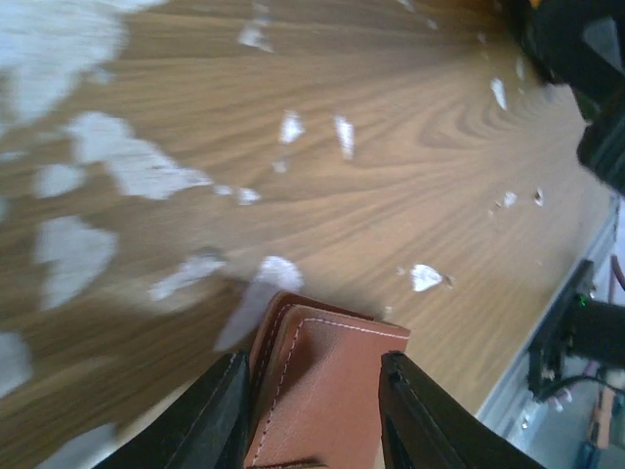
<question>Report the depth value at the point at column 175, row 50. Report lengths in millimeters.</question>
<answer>Maybe 86 millimeters.</answer>
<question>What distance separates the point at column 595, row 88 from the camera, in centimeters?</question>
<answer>Somewhere near 11.1 centimeters.</answer>
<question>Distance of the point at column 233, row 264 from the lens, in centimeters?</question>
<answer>10.5 centimeters.</answer>
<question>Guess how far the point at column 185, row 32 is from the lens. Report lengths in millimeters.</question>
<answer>The depth is 87 millimeters.</answer>
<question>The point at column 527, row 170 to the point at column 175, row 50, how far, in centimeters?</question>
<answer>Looks like 25.8 centimeters.</answer>
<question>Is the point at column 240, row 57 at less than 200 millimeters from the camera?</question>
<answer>Yes.</answer>
